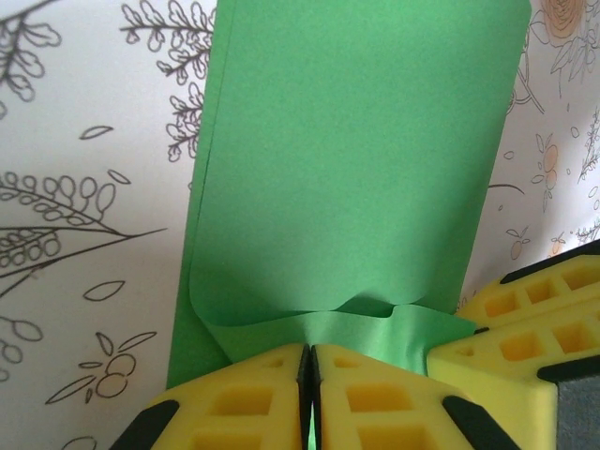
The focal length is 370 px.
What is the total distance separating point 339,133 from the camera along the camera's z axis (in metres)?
0.09

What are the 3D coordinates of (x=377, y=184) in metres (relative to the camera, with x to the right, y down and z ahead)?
(0.020, -0.011, 0.097)

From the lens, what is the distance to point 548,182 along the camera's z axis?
158 mm

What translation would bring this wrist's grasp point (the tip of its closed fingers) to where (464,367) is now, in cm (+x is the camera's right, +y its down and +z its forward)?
(4.4, 0.6, 0.9)

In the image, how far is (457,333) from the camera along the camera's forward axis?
115mm

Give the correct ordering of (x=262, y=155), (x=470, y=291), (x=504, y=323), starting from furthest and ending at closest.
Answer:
(x=470, y=291)
(x=504, y=323)
(x=262, y=155)

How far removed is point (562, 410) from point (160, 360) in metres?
0.09

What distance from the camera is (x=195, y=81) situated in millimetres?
67

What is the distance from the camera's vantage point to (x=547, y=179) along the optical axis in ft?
0.52

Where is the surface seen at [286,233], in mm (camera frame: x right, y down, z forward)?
(-4, 2, 84)

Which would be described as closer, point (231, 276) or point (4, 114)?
point (4, 114)

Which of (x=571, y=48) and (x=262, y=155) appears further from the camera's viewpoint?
(x=571, y=48)

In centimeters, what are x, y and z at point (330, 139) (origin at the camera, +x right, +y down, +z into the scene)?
(0.6, -2.0, 8.6)

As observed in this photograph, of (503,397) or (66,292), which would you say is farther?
(503,397)

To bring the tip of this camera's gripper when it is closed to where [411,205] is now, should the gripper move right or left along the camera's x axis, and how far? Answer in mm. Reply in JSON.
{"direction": "right", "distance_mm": 30}

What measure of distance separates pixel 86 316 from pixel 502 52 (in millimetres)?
138

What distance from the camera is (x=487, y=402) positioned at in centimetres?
9.9

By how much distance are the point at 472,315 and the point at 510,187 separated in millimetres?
53

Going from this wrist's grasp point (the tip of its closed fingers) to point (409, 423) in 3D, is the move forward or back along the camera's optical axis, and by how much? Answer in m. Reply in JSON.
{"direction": "back", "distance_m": 0.037}

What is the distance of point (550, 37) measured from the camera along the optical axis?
5.42 inches

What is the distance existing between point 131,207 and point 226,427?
0.133ft

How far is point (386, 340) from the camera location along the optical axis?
0.357 feet

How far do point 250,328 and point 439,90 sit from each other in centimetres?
8.3

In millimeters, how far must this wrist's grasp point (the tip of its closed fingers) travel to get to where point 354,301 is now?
20

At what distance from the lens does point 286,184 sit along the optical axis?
0.08 meters

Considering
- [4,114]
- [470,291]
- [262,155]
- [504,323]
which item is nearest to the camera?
[4,114]

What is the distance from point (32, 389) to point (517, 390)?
103mm
